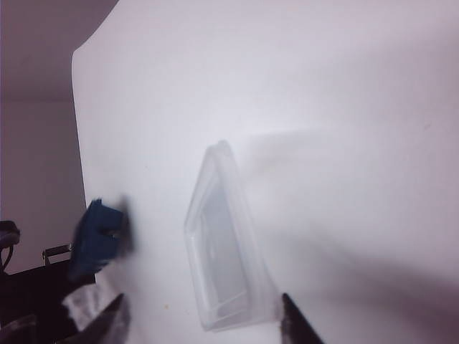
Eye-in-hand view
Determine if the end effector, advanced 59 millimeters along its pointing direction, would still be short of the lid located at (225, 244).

yes

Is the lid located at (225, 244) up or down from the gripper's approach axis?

down

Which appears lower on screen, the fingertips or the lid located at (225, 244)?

the fingertips

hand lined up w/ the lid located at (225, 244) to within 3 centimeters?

no

